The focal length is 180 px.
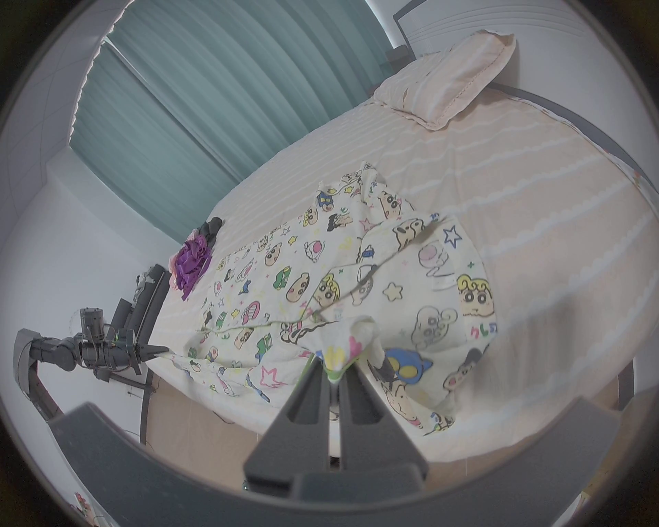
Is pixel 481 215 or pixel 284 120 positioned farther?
pixel 284 120

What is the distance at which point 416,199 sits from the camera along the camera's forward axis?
25.0cm

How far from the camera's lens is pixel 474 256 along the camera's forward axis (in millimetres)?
154

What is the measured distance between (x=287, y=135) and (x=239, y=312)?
1.521 m

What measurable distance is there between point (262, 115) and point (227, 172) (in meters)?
0.649

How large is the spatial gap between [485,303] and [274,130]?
170.8cm

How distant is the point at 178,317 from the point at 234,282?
430 mm

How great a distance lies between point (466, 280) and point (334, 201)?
11.16 inches

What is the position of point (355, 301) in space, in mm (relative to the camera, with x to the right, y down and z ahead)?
(33, 47, 217)

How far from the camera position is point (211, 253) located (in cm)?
68.5

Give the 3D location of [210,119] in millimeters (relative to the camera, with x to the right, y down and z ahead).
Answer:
(-1019, -1229, 1069)

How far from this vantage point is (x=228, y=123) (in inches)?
44.38

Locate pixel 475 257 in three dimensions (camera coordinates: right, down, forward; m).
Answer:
(0.152, -0.006, 0.152)

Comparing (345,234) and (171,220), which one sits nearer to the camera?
(345,234)

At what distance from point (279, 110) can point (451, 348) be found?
1701 mm

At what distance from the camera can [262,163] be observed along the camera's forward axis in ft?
4.786

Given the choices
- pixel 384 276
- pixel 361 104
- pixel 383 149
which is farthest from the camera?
pixel 361 104

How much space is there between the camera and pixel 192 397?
0.966ft

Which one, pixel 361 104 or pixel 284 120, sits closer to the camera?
pixel 361 104

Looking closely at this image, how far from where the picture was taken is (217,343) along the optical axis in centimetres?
31.0

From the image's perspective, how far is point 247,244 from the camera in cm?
47.5

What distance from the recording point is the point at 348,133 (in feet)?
1.954

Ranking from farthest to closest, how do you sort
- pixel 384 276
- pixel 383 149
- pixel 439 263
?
pixel 383 149 → pixel 384 276 → pixel 439 263
